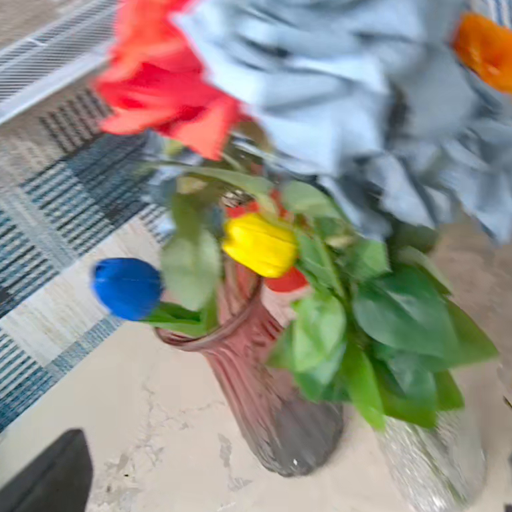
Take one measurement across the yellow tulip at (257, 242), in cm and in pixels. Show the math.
True span ≈ 4.6 cm
Edge pixels: (226, 225), (294, 263)
Apparent span = √((294 - 226)² + (263 - 225)²) = 78 px
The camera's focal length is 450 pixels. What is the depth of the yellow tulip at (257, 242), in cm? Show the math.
Distance = focal length · true span / apparent span = 450 · 4.6 / 78 = 26.5 cm
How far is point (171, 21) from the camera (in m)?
0.15
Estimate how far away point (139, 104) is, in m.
0.17
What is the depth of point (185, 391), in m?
0.59
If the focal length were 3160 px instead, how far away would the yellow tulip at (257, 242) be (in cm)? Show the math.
Distance = focal length · true span / apparent span = 3160 · 4.6 / 78 = 186.4 cm
